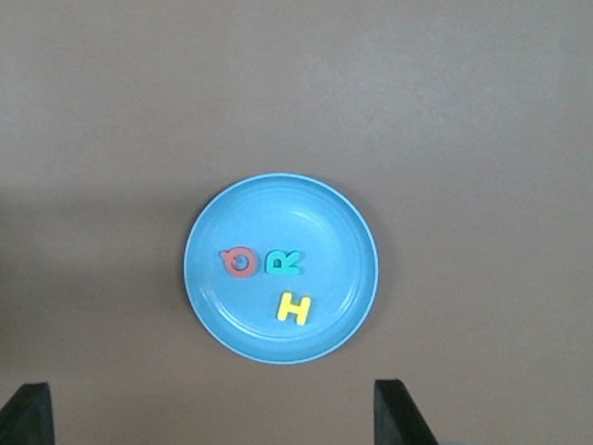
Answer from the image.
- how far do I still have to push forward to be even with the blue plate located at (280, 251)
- Approx. 403 mm
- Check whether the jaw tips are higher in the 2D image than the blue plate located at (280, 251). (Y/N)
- N
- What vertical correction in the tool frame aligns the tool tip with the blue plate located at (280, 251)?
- Down 52 mm
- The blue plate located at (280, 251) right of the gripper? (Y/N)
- Y
